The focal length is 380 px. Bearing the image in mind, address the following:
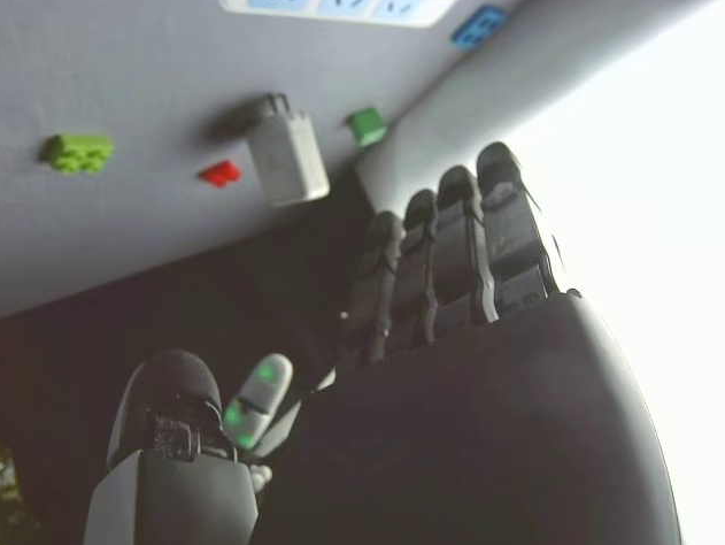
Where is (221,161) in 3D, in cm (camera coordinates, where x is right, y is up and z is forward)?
(-15.3, 12.0, 43.0)

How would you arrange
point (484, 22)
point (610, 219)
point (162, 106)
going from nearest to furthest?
point (162, 106) < point (484, 22) < point (610, 219)

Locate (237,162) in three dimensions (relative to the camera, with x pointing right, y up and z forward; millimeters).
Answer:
(-143, 125, 453)

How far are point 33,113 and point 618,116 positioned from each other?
63.1cm

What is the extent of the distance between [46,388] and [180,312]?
0.207m

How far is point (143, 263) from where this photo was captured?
0.628 metres

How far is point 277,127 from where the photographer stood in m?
0.356

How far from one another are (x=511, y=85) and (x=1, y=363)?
2.586 ft

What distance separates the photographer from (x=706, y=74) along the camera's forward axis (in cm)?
45.0

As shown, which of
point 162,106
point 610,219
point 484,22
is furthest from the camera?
point 610,219

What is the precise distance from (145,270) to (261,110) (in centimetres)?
42.7

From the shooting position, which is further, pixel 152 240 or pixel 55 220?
pixel 152 240

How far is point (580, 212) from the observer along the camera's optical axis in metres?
0.588

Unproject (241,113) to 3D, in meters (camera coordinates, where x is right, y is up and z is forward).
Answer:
(-0.109, 0.144, 0.360)

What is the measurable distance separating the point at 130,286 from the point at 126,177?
0.354 meters

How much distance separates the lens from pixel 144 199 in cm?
42.2

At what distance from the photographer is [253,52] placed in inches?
11.42

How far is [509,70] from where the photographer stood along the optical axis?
467 millimetres

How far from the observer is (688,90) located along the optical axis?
46.3 centimetres

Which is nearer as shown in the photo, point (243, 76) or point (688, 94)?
point (243, 76)

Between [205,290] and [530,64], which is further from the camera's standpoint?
[205,290]

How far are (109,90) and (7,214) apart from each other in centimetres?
15.9

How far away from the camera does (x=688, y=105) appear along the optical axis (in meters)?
0.469
